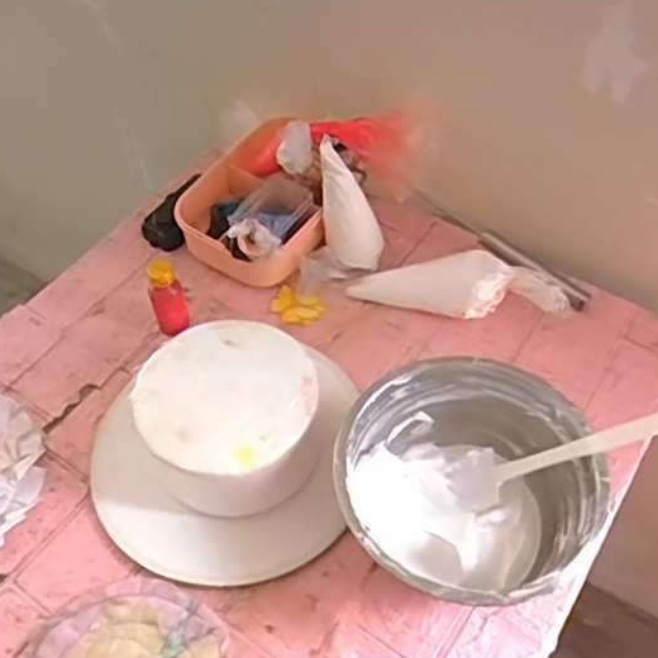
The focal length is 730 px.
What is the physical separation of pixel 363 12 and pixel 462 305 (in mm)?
309

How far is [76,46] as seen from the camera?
103.1 centimetres

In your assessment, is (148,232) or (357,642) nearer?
(357,642)

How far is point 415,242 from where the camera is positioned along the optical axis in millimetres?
805

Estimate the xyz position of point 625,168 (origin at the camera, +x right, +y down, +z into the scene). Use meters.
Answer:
(0.272, -0.147, 0.666)

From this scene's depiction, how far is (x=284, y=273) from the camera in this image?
2.462 feet

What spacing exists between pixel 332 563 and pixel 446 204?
40.4 cm

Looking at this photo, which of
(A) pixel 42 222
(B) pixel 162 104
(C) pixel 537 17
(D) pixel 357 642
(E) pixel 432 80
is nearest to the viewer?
(D) pixel 357 642

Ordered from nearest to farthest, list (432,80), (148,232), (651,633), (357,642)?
(357,642) < (432,80) < (148,232) < (651,633)

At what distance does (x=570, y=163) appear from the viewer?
0.688m

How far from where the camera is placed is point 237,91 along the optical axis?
37.26 inches

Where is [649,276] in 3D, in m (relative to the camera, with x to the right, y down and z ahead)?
(0.324, -0.053, 0.733)

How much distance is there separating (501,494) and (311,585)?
166 millimetres

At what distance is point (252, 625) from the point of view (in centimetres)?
55.7

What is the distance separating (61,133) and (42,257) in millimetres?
573

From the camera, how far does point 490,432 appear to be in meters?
0.628

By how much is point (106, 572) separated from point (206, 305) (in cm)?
28.8

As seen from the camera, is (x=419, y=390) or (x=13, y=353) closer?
(x=419, y=390)

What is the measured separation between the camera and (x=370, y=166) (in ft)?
2.471

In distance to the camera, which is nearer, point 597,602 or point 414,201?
point 414,201

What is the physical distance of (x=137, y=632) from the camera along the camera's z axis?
54.6 cm

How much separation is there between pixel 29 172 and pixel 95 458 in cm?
102.4

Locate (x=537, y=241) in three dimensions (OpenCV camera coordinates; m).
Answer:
(0.222, -0.094, 0.775)
